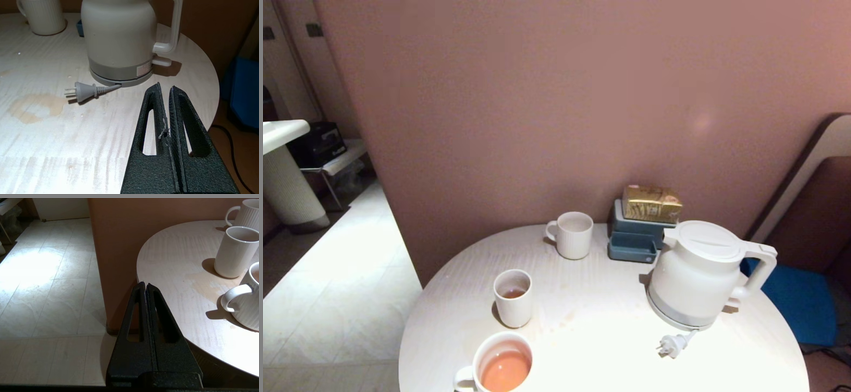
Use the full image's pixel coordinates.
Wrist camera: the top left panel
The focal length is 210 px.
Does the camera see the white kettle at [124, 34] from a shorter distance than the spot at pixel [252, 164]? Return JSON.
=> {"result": true}
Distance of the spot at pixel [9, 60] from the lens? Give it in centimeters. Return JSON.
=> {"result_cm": 51.3}
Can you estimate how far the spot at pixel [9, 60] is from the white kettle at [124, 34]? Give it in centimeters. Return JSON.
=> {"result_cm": 32.0}
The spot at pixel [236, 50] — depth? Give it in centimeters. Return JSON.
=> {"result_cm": 77.2}
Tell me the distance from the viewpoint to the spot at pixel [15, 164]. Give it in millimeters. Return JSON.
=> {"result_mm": 316}
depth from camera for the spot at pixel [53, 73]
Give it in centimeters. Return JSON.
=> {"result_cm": 47.2}
